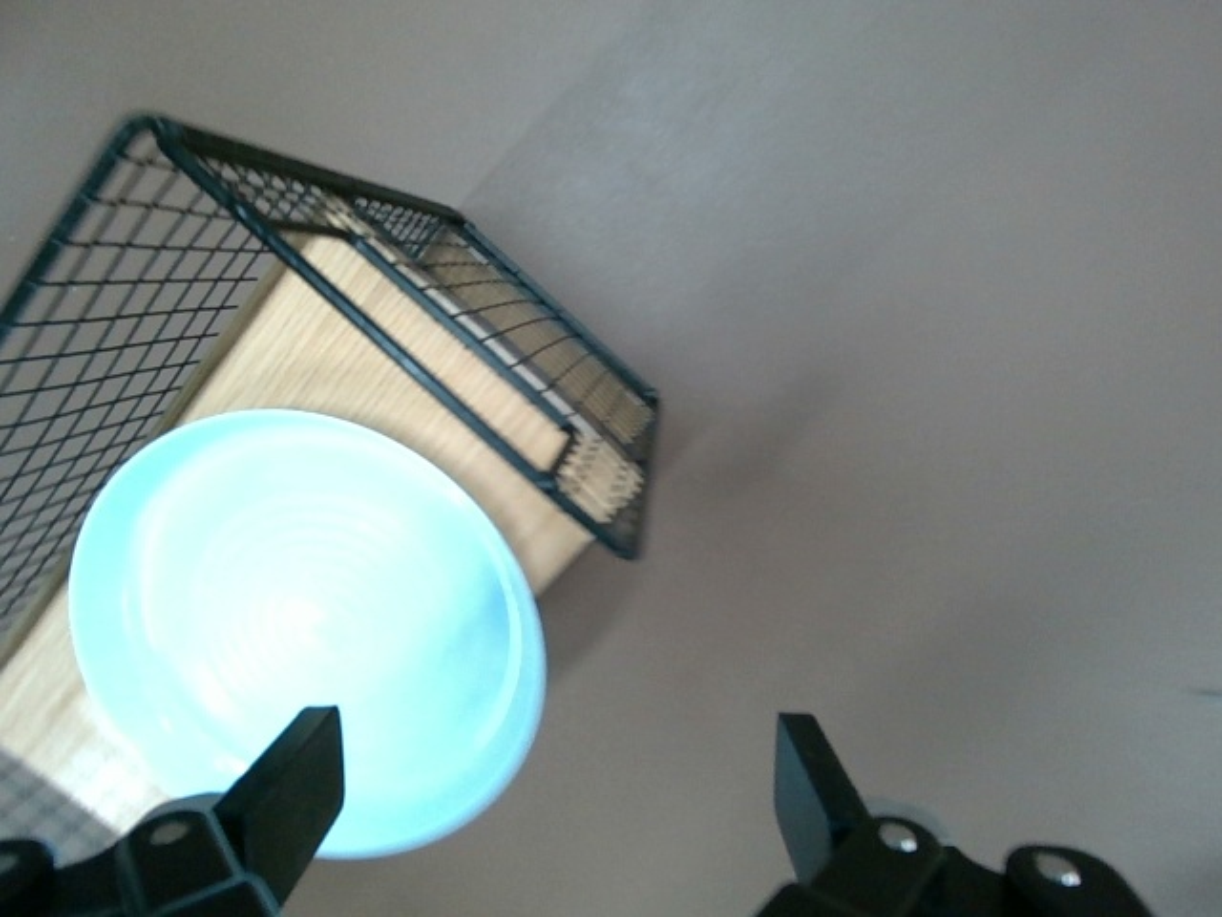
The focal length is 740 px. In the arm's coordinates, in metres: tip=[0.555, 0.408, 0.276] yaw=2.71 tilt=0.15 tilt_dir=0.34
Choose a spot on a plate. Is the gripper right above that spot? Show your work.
Plate: at (277, 562)
Where the gripper would land: (644, 458)
Gap right in the picture ~ -0.132 m
Gap up in the picture ~ -0.006 m
Picture right, in the arm's axes = (cos(yaw), sin(yaw)) = (cos(2.71), sin(2.71)) = (-0.908, 0.418)
Picture up, in the arm's axes = (-sin(yaw), cos(yaw)) = (-0.418, -0.908)
Move = gap right * picture right + gap up * picture up = -0.132 * (-0.908, 0.418) + (-0.006) * (-0.418, -0.908) = (0.122, -0.050) m
New position = tip + move = (0.555, 0.408) + (0.122, -0.050) = (0.677, 0.358) m
Length of the move = sqrt(0.122**2 + (-0.050)**2) = 0.132 m
Lined up (within 0.02 m)? 0.132 >= 0.02, so no
